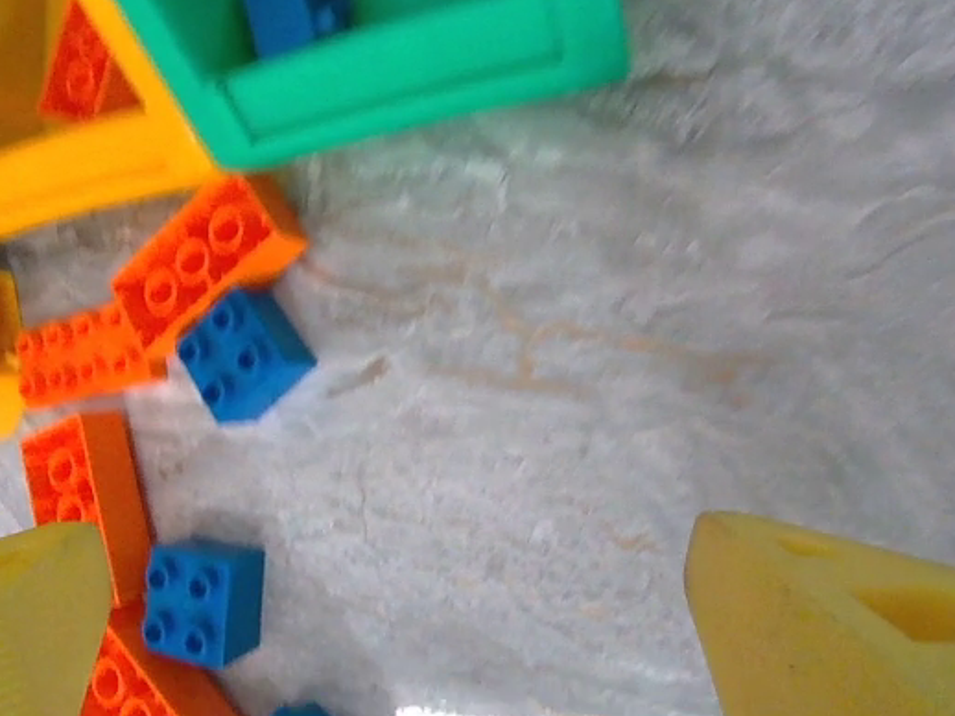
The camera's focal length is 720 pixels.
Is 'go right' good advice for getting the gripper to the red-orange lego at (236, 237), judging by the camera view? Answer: no
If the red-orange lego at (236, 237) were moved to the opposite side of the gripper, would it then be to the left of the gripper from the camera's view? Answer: no
